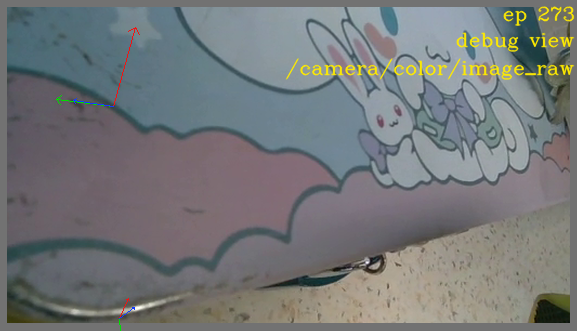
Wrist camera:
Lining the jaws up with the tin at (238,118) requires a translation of 1.1 centimetres to the left and 5.2 centimetres up.
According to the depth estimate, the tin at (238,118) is 5.6 centimetres from the camera.
